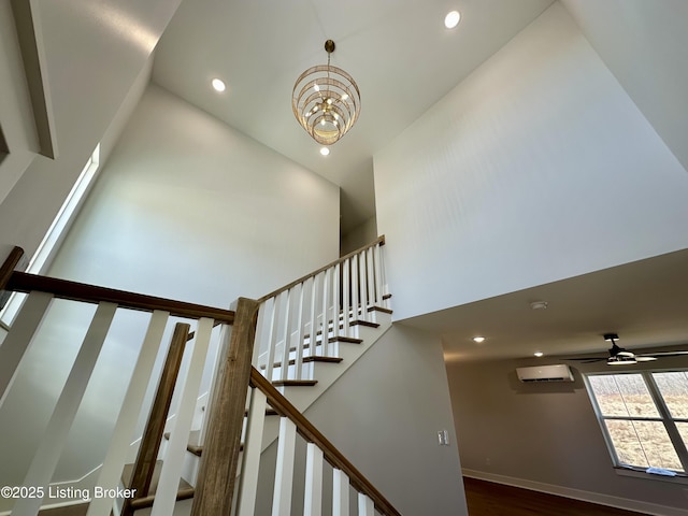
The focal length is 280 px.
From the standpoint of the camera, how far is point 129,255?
2783 mm

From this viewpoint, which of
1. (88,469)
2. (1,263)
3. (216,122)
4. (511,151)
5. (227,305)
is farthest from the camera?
(216,122)

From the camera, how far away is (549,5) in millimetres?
2863

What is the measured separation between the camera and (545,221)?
90.5 inches

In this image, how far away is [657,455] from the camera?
4598 mm

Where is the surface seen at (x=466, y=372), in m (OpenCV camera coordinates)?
(3.14, 2.95, 7.09)

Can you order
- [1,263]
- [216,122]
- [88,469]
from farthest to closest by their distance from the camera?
[216,122] → [88,469] → [1,263]

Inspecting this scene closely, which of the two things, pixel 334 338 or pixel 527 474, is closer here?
pixel 334 338

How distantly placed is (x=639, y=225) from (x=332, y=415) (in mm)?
2624

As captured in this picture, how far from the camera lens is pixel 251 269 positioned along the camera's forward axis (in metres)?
3.59

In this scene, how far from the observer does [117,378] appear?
93.1 inches

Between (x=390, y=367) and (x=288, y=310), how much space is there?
126 cm

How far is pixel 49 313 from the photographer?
2.32m

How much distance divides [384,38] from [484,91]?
1.31 metres

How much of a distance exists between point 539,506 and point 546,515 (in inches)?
16.5

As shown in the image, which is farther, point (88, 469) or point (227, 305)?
point (227, 305)

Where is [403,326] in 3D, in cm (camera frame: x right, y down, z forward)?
(70, 80, 323)

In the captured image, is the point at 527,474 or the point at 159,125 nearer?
the point at 159,125

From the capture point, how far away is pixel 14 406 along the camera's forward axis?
199 cm

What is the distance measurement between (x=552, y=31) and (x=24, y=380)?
555 cm

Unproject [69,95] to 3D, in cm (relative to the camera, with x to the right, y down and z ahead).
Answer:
(-84, -50, 84)

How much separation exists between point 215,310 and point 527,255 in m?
2.42

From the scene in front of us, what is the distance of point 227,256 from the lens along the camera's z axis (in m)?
3.45
